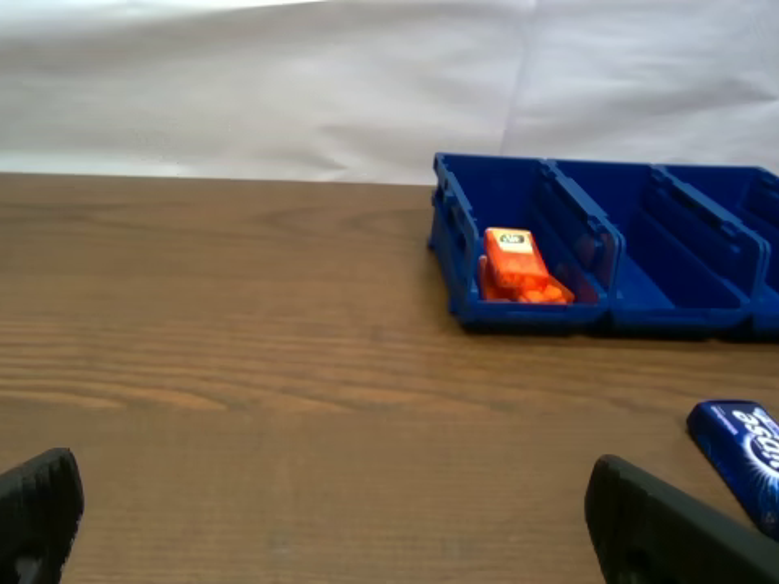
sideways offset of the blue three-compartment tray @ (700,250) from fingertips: right 26.7 cm
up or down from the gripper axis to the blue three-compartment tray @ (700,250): down
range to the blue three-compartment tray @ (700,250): 39.7 cm
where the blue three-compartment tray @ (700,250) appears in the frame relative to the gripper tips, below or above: above
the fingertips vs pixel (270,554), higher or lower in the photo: higher
